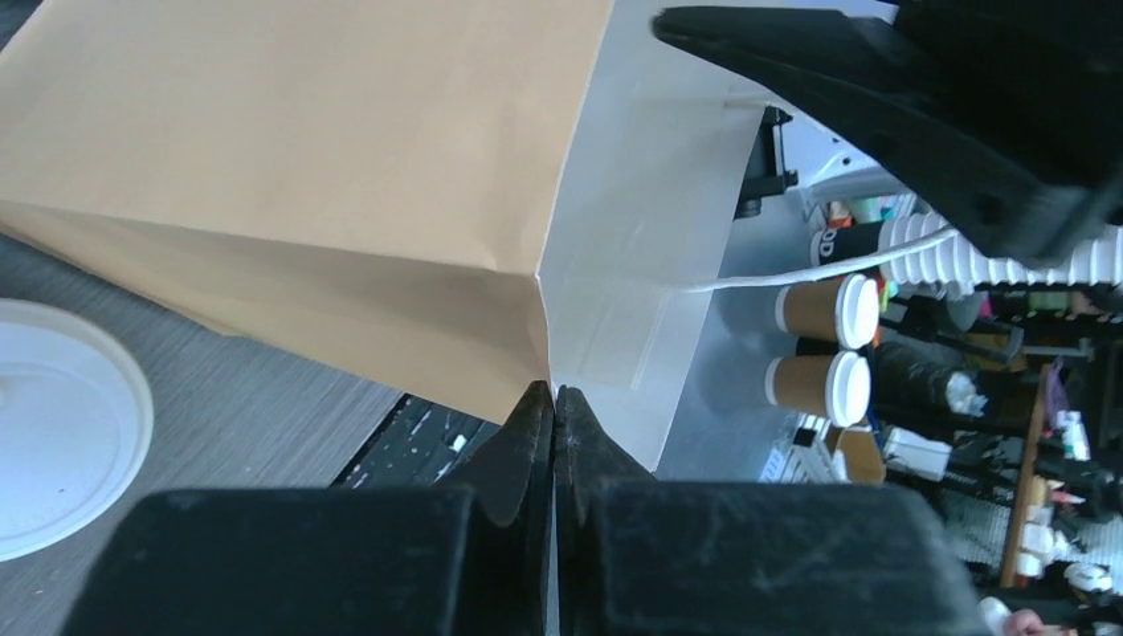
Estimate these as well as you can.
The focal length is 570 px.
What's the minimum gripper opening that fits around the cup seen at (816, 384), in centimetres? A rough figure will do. I'd say 7 centimetres.
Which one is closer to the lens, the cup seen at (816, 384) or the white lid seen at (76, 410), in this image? The white lid sits closer.
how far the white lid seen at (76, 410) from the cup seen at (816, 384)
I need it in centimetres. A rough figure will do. approx 68 centimetres
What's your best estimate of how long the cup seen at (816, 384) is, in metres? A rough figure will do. About 0.12 metres, I think.
